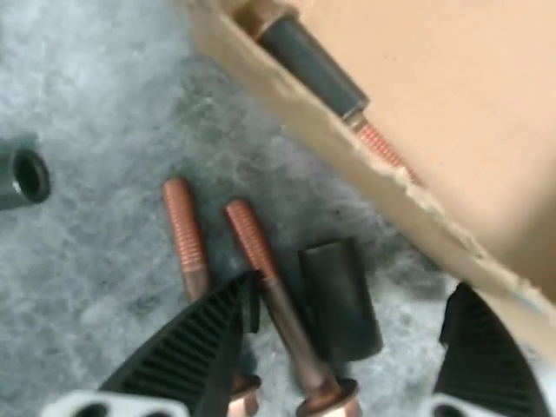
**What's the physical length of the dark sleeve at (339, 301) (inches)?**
1.4

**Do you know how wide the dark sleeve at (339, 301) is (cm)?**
2.0

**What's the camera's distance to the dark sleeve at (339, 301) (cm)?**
11.8

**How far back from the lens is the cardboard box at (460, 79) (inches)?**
5.3

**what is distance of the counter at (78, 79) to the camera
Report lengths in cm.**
13.5

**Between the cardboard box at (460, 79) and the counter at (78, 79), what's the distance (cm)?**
13.1

